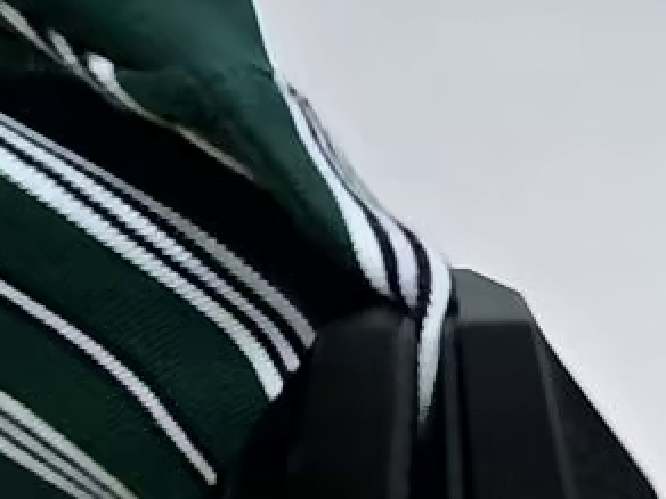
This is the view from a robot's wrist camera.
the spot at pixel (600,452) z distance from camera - 6 cm
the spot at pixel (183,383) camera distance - 10 cm
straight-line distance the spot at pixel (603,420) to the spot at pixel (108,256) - 7 cm
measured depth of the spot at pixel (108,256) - 11 cm
